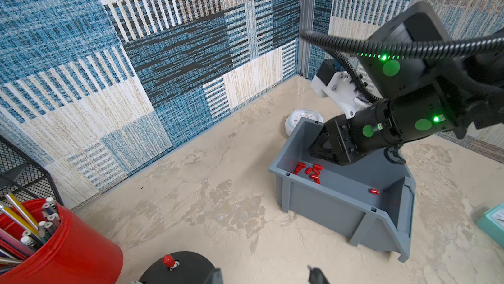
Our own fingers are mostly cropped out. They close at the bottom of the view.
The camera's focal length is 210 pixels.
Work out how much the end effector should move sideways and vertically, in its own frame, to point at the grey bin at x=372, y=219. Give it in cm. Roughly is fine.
15 to the right; 12 down
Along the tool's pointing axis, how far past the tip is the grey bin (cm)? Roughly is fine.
18
